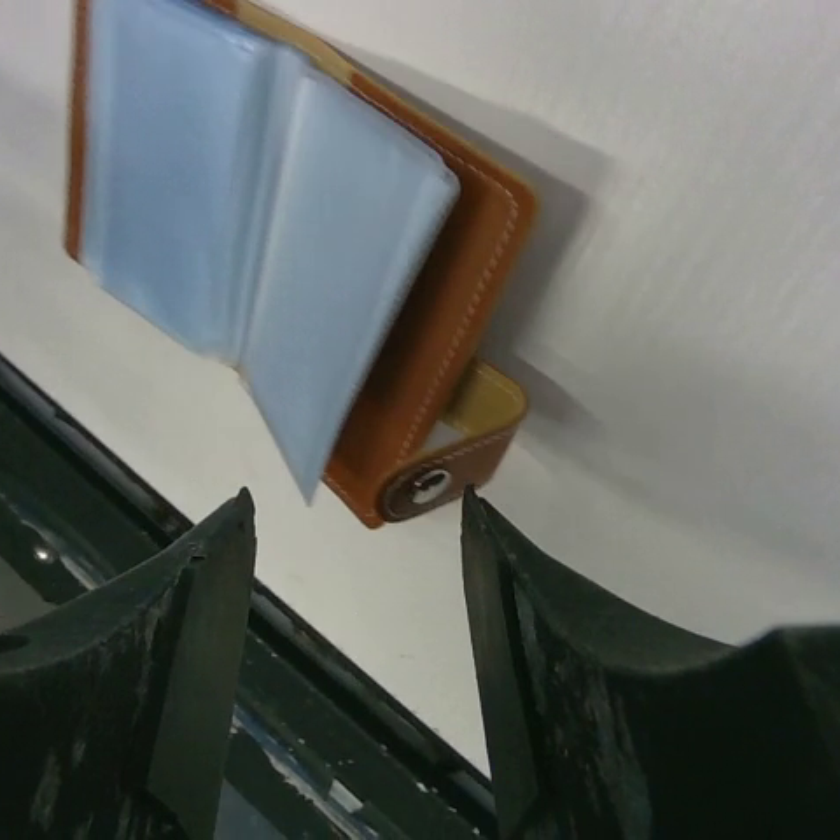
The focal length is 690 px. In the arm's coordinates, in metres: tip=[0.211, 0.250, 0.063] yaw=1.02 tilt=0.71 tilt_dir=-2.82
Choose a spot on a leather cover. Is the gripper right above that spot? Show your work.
Leather cover: pixel (424, 380)
Going straight down, the gripper lands at: (375, 499)
Error right in the image ≈ -0.001 m
Error up in the image ≈ 0.021 m
Image right, in the arm's axes = (cos(yaw), sin(yaw)) = (cos(1.02), sin(1.02)) = (0.523, 0.852)
Image up, in the arm's axes = (-sin(yaw), cos(yaw)) = (-0.852, 0.523)
Move = error right × image right + error up × image up = -0.001 × (0.523, 0.852) + 0.021 × (-0.852, 0.523) = (-0.018, 0.010) m
Target = tip + move = (0.211, 0.250) + (-0.018, 0.010) = (0.193, 0.260) m
Length of the move = √((-0.018)² + 0.010²) = 0.021 m
Lined up (within 0.02 m)? 0.021 ≥ 0.02, so no
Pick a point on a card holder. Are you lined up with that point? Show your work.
Card holder: pixel (272, 205)
Going straight down, the gripper lands at: (375, 499)
Error right in the image ≈ -0.053 m
Error up in the image ≈ 0.056 m
Image right, in the arm's axes = (cos(yaw), sin(yaw)) = (cos(1.02), sin(1.02)) = (0.523, 0.852)
Image up, in the arm's axes = (-sin(yaw), cos(yaw)) = (-0.852, 0.523)
Move = error right × image right + error up × image up = -0.053 × (0.523, 0.852) + 0.056 × (-0.852, 0.523) = (-0.075, -0.016) m
Target = tip + move = (0.211, 0.250) + (-0.075, -0.016) = (0.136, 0.234) m
Length of the move = √((-0.075)² + (-0.016)²) = 0.077 m
Lined up (within 0.02 m)? 0.077 ≥ 0.02, so no
